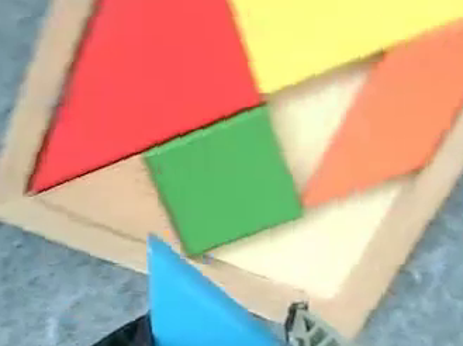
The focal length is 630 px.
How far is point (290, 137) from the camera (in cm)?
18.3
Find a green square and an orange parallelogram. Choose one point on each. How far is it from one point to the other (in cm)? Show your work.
Green square: at (224, 179), depth ≈ 18.0 cm
Orange parallelogram: at (414, 101), depth ≈ 17.0 cm
Gap in the image plane ≈ 5.4 cm
Depth gap = 18.0 - 17.0 = 1.0 cm
Distance = sqrt(gap in the image plane^2 + depth gap^2) = sqrt(5.4^2 + 1.0^2) = 5.5 cm
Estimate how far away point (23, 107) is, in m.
0.173
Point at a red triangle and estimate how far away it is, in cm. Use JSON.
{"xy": [154, 45], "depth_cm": 16.5}
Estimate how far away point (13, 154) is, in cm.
17.9
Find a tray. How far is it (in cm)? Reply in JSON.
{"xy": [330, 244], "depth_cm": 19.7}
